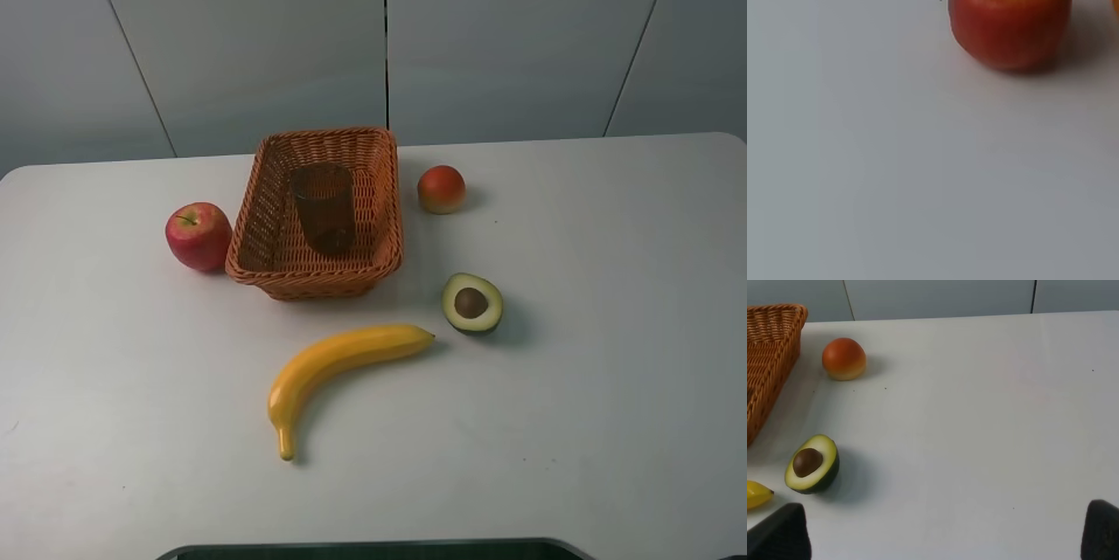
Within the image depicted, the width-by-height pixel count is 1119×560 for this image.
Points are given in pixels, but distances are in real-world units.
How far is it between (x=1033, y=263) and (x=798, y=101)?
184 millimetres

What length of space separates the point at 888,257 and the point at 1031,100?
0.15m

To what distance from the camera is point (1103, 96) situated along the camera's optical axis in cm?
49.3

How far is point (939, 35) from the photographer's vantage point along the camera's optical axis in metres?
0.53

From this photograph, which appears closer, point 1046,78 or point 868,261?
point 868,261

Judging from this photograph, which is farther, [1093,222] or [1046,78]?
[1046,78]

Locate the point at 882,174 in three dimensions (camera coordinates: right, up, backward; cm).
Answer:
(-3.0, -2.1, -45.3)

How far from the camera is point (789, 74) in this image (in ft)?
1.65

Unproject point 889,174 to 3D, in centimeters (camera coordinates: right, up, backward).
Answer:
(-2.6, -2.1, -45.3)

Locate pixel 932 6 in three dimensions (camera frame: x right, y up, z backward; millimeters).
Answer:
(0, 97, -544)

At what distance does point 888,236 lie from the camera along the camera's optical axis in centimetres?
42.7

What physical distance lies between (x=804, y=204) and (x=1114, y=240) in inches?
7.00

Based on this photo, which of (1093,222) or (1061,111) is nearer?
(1093,222)

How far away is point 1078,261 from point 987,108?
0.12 meters

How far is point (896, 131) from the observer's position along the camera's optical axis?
0.47m

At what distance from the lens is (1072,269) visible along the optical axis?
41.7 centimetres

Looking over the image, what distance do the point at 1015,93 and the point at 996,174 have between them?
6.7 centimetres

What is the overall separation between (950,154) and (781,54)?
0.469ft

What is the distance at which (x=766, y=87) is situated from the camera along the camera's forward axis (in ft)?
1.62

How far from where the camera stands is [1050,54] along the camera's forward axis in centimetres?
50.4

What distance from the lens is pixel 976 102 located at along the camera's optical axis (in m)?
0.49
